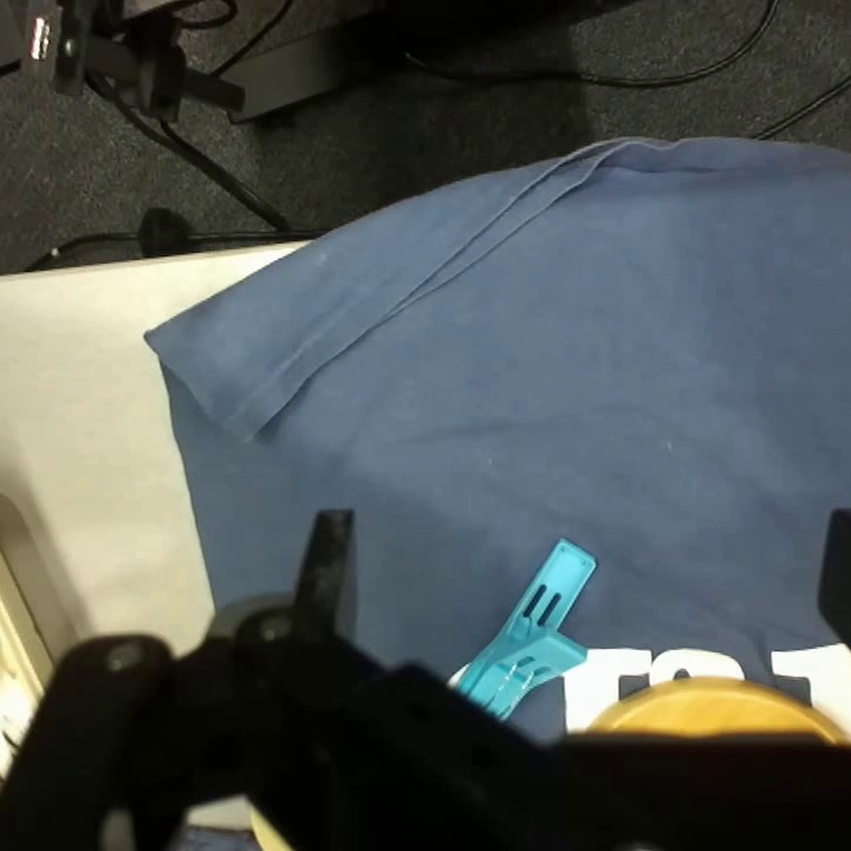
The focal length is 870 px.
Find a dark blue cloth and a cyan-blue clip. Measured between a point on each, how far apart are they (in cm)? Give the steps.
Dark blue cloth: pixel (654, 346), depth ≈ 41.8 cm
Cyan-blue clip: pixel (527, 654), depth ≈ 44.0 cm
Difference across the image ≈ 16.5 cm
Depth difference = 44.0 − 41.8 = 2.2 cm
Distance = √(difference across the image² + depth difference²) = √(16.5² + 2.2²) = 16.6 cm
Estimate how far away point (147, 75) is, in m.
0.47
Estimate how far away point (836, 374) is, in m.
0.41
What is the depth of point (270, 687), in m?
0.10
